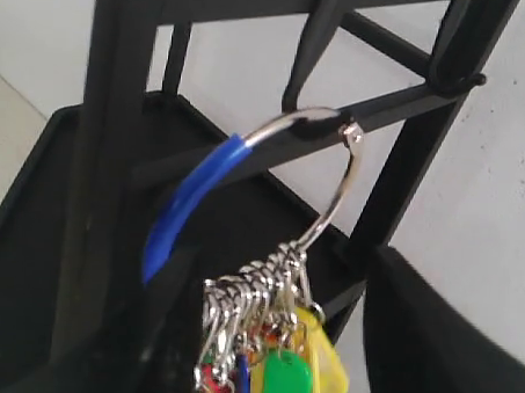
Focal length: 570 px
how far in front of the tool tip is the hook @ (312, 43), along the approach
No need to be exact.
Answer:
Around 6 cm to go.
